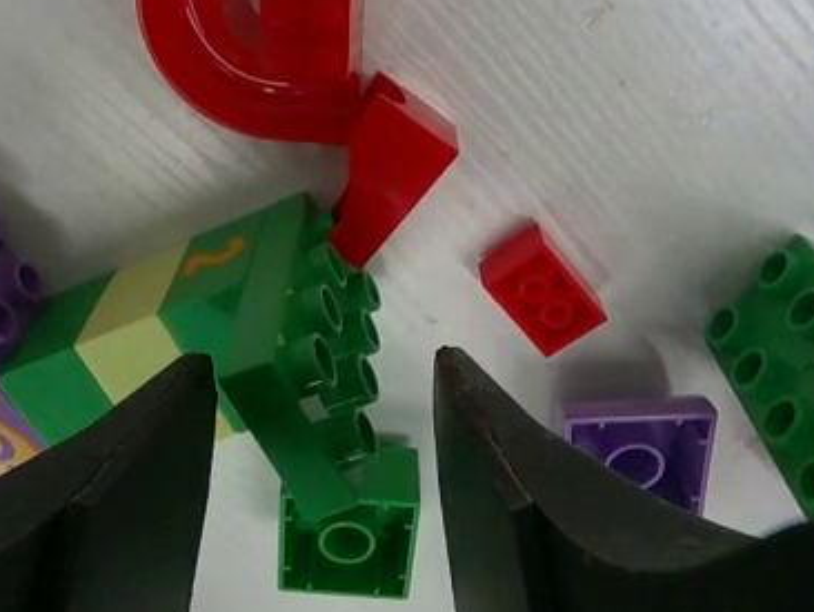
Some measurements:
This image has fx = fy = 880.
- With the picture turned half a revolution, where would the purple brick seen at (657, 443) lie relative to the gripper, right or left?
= left
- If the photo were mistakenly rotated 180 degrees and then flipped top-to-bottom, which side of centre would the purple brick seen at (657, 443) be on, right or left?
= left
